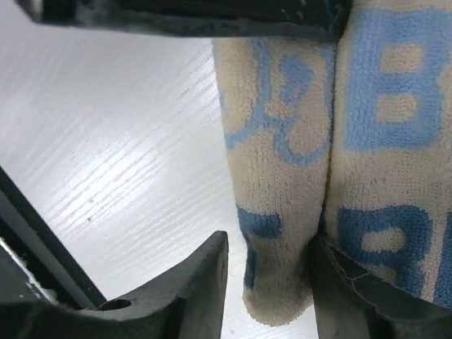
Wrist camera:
What is the lateral distance, with direction, from the gripper tips to the towel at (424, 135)?
4.8 centimeters to the right
